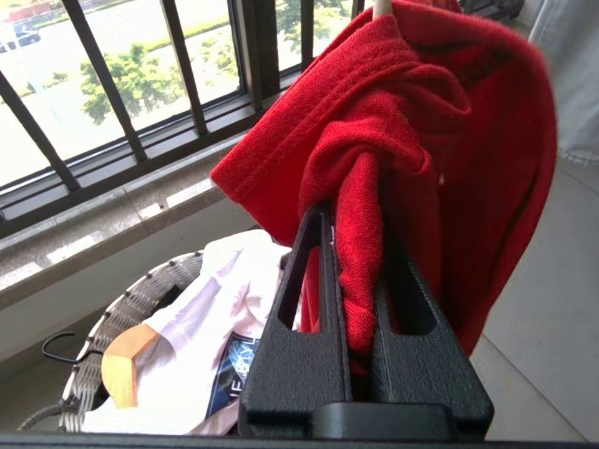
### which is deeper the spot at pixel (135, 250) or the spot at pixel (326, 231)
a) the spot at pixel (326, 231)
b) the spot at pixel (135, 250)
b

### Range to the spot at pixel (236, 118)?
a) 85.1 centimetres
b) 137.5 centimetres
a

### distance the spot at pixel (326, 231) and the spot at pixel (156, 230)
a) 110.7 centimetres
b) 72.7 centimetres
c) 47.8 centimetres
d) 168.6 centimetres
b

### How far off is the red T-shirt located at (458, 125) from whoever took this picture?
a) 8.4 centimetres
b) 12.9 centimetres
c) 5.5 centimetres
d) 3.6 centimetres
b

